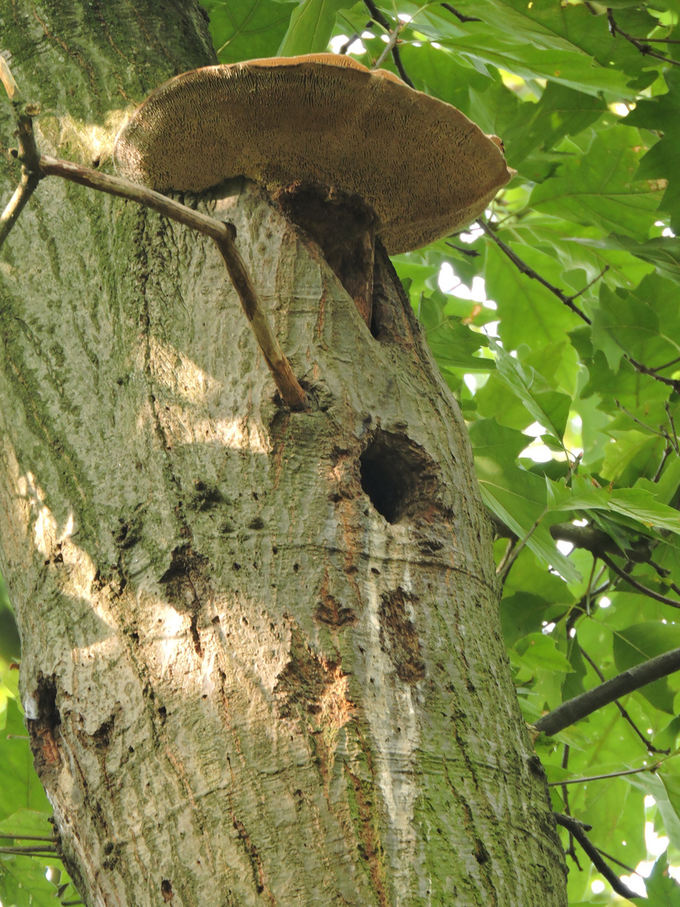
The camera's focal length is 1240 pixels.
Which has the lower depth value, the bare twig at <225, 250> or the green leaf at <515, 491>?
The bare twig.

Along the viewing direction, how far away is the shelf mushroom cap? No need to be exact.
Around 78cm.

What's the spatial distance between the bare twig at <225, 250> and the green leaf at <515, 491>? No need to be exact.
Around 43cm.

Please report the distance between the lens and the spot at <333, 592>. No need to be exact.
Around 66cm.

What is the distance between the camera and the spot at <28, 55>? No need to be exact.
Around 88cm.

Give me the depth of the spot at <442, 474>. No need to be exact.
Around 73cm.

